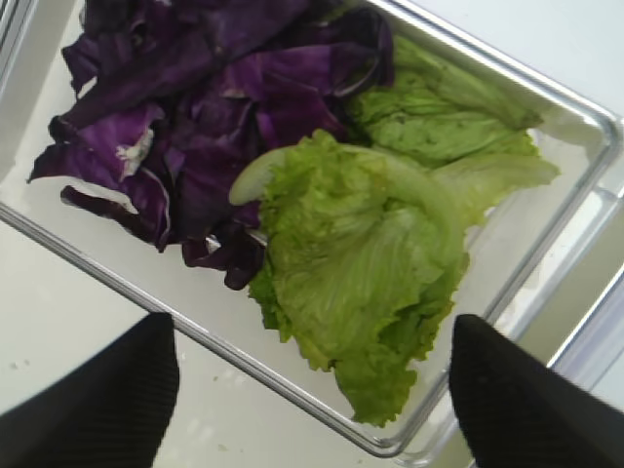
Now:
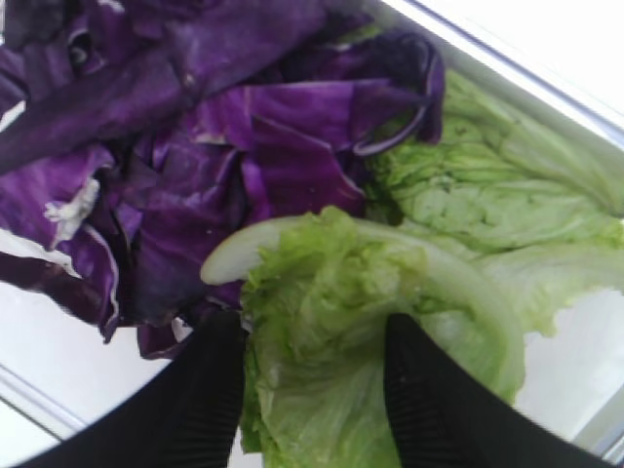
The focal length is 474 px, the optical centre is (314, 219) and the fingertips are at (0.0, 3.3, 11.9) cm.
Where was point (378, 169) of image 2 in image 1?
[354, 112]
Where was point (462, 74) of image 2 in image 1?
[405, 37]
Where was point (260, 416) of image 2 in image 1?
[276, 302]
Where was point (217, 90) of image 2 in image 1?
[238, 56]
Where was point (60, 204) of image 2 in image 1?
[127, 146]
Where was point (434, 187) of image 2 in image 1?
[393, 120]
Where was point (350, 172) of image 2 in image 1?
[333, 111]
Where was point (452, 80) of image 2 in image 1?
[399, 41]
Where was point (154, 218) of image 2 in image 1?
[194, 157]
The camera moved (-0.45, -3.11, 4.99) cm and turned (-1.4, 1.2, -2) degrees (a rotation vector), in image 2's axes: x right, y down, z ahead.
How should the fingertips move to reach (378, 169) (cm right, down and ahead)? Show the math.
In image 1: (354, 112)
Lens distortion: small
Corrected for the turn = (354, 112) rotated by (1.4, -1.2, 2) degrees = (348, 101)
Parallax in y = 101 - 169 = -68 px
Pixels from centre = 101 - 219 = -118 px
Depth = (focal length * move down - pixels from centre * move ahead) / parallax = (474 * (-3.11) - (-118) * 4.99) / (-68) = (-1474.14 - (-588.82)) / (-68) = -885.32 / (-68) = 13.0 cm
Right of the camera = (x - centre x) * depth / focal length = (378 - 314) * 13.0 / 474 = 1.8 cm
Down from the camera = (y - centre y) * depth / focal length = (169 - 219) * 13.0 / 474 = -1.4 cm
From the fingertips = (right, down, depth) - fingertips = (1.8, -1.4, 13.0) - (0.0, 3.3, 11.9) = (1.8, -4.7, 1.1) cm
Would the fingertips close on that exact spot? no
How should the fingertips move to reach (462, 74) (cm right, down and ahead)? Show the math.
In image 1: (405, 37)
Lens distortion: small
Corrected for the turn = (405, 37) rotated by (1.4, -1.2, 2) degrees = (402, 27)
Parallax in x = 402 - 462 = -60 px
Pixels from centre = 402 - 314 = 88 px
Depth = (focal length * move right - pixels from centre * move ahead) / parallax = (474 * (-0.45) - 88 * 4.99) / (-60) = (-213.3 - 439.12) / (-60) = -652.42 / (-60) = 10.9 cm
Right of the camera = (x - centre x) * depth / focal length = (462 - 314) * 10.9 / 474 = 3.4 cm
Down from the camera = (y - centre y) * depth / focal length = (74 - 219) * 10.9 / 474 = -3.3 cm
From the fingertips = (right, down, depth) - fingertips = (3.4, -3.3, 10.9) - (0.0, 3.3, 11.9) = (3.4, -6.6, -1.0) cm
Would the fingertips close on that exact spot? no
